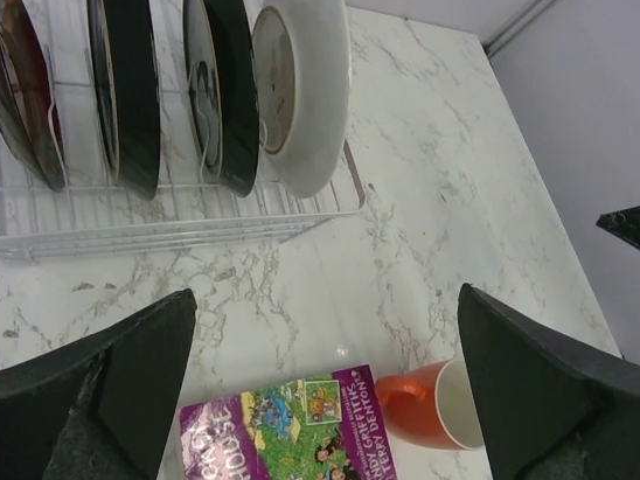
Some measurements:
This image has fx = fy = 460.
Tell me the distance from the viewpoint to the surface at (234, 8). [m] Just the number.

0.308

For the log: distance between the surface at (159, 394) and the surface at (234, 8) (m)? Just the number.

0.272

What depth would a depth sensor at the camera report for the surface at (385, 150) (m)? Just the number.

0.642

So how far is the surface at (64, 174) from the surface at (72, 353) (m)? Just the number.

0.309

Does the camera see the surface at (159, 394) at a greater distance than the surface at (64, 174)? Return a boolean.

False

camera to the surface at (72, 353) distance pls
[m] Just the number.

0.093

